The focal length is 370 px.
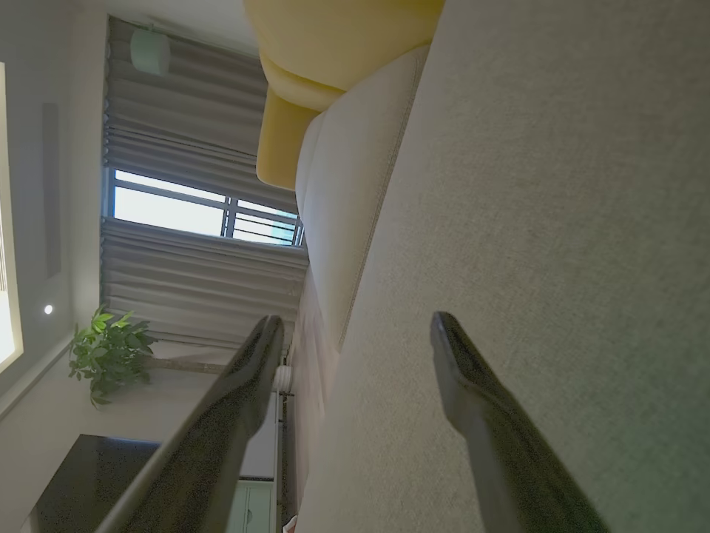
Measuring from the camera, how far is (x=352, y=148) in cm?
75.3

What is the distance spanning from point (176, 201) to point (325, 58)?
324.8 cm

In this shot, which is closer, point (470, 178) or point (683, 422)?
point (683, 422)

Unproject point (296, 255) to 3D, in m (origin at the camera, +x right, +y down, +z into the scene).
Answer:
(-0.626, -0.112, 3.940)

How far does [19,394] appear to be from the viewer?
9.194ft

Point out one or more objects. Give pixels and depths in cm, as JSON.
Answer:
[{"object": "potted plant", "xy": [107, 355], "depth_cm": 301.2}]

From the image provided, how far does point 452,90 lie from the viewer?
286mm

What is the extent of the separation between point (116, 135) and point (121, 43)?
2.463ft

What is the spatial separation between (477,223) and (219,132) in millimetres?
3711

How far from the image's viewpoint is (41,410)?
9.030ft

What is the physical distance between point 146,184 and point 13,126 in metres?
1.166

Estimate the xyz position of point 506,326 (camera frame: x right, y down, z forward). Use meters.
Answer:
(0.071, 0.028, 0.170)

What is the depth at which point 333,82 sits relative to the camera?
1386mm

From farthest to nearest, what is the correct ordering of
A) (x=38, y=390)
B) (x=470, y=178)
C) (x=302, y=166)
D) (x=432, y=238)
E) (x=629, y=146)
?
(x=38, y=390), (x=302, y=166), (x=432, y=238), (x=470, y=178), (x=629, y=146)

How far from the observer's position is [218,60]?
10.746 feet

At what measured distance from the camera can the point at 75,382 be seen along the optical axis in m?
3.123

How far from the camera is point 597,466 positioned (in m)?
0.118

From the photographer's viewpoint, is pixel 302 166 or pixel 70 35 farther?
pixel 70 35
